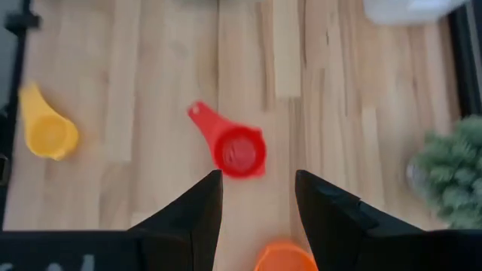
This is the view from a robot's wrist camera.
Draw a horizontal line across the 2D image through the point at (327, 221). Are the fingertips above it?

Yep.

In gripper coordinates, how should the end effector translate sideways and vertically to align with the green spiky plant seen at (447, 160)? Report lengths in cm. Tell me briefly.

It's 23.8 cm to the right and 7.1 cm down.

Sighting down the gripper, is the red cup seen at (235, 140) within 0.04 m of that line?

nope

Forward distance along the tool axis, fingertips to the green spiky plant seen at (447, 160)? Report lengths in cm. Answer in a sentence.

The fingertips would draw even with the green spiky plant seen at (447, 160) after a forward move of 16.3 cm.

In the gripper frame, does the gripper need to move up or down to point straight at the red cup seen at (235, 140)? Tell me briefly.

It's down.

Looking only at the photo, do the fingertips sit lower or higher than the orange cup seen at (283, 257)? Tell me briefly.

In the photo, the fingertips appear higher than the orange cup seen at (283, 257).

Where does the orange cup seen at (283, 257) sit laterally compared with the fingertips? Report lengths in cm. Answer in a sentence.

The lateral move that lines the hand up with the orange cup seen at (283, 257) is 5.5 cm to the right.

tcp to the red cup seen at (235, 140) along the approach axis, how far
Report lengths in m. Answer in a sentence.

Along where the gripper points, the separation between its tips and the red cup seen at (235, 140) is 0.252 m.

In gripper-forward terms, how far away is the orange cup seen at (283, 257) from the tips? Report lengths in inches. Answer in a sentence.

Counting only the direction the gripper points, the orange cup seen at (283, 257) is ahead of the jaw tips by 6.8 in.

